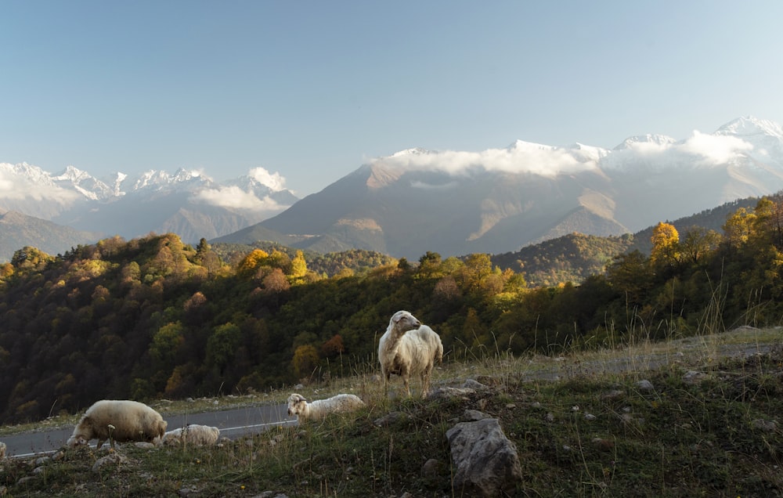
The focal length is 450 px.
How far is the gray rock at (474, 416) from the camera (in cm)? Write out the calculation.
Endpoints: (460, 417), (492, 417)
Real size: about 36.5 cm
Size in the image = 492 - 460 = 32 px
Distance = focal length * real size / size in the image = 450 * 36.5 / 32 = 513.3 cm
